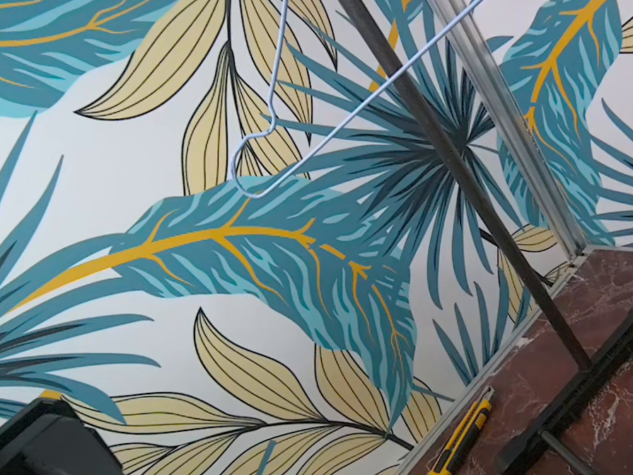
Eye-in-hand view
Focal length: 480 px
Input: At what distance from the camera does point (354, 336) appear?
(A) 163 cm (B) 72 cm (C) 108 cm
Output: B
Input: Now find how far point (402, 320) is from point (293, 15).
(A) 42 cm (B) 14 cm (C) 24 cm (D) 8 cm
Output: A
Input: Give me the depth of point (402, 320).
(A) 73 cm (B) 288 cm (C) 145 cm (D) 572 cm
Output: A
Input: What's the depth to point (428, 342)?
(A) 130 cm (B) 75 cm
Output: B
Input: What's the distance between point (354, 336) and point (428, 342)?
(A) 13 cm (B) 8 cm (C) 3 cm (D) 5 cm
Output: A
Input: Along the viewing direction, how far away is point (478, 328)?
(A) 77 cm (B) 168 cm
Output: A
